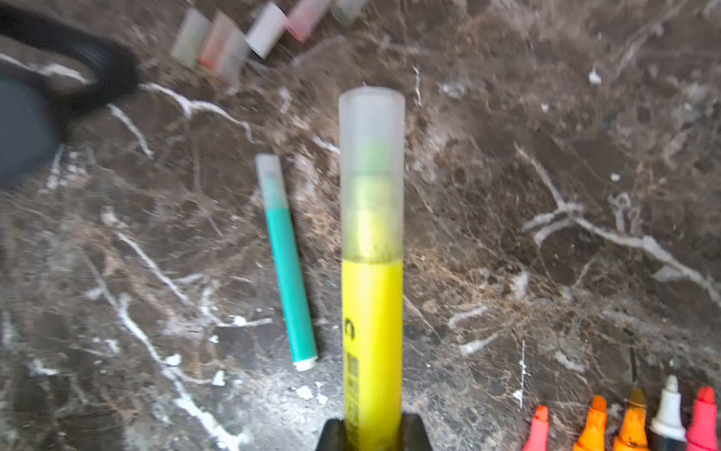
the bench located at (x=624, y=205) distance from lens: 0.185m.
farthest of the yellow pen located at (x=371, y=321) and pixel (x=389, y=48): Pixel (x=389, y=48).
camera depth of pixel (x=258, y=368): 0.227m.
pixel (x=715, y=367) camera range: 0.164m.
